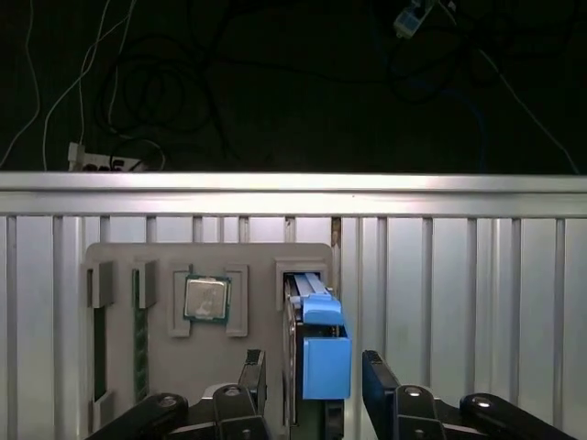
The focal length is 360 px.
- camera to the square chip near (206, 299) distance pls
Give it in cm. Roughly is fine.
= 29
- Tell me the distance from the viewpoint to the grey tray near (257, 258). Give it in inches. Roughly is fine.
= 12
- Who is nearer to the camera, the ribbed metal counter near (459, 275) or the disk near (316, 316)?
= disk
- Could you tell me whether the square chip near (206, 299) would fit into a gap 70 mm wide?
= Yes.
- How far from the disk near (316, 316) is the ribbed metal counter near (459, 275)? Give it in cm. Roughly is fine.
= 20
